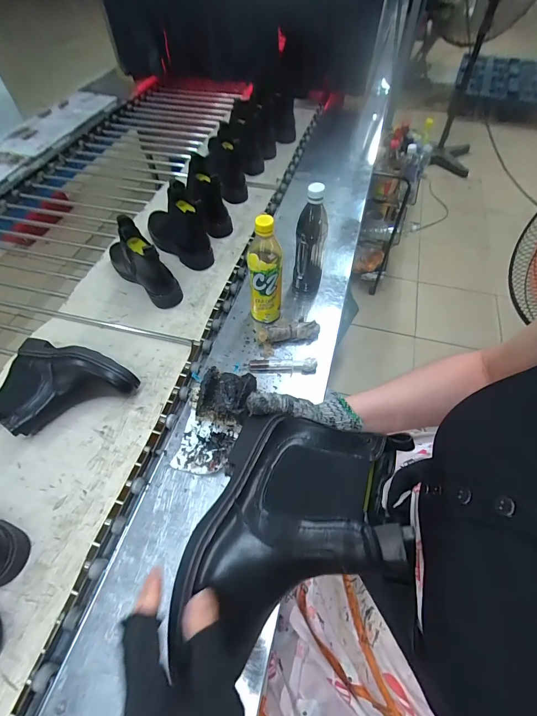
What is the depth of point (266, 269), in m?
0.566
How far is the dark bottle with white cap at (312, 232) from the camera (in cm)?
64.0
